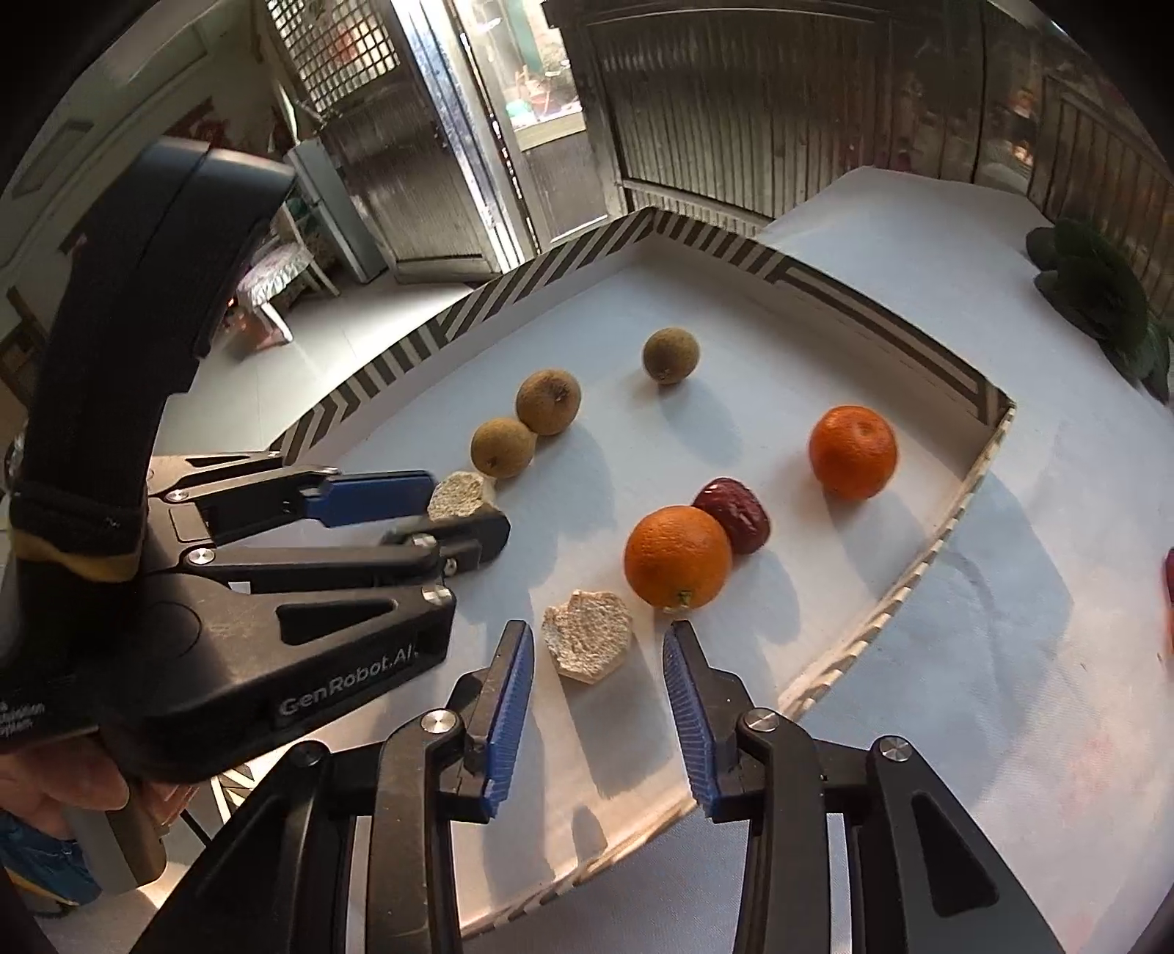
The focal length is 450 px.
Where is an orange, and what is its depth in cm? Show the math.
Location: (679, 558)
Opposite edges: (624, 558), (732, 558)
Apparent size = 732 - 624 = 108 px
Actual size ≈ 3.2 cm
Depth = focal length · actual size / apparent size = 450 · 3.2 / 108 = 13.3 cm
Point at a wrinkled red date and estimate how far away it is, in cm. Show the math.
Location: (727, 501)
Opposite edges: (709, 483), (763, 544)
Apparent size = √((763 - 709)² + (544 - 483)²) = 81 px
Actual size ≈ 2.7 cm
Depth = focal length · actual size / apparent size = 450 · 2.7 / 81 = 15.0 cm
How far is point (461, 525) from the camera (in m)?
0.141
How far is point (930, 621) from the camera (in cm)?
12.3
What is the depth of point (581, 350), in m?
0.216
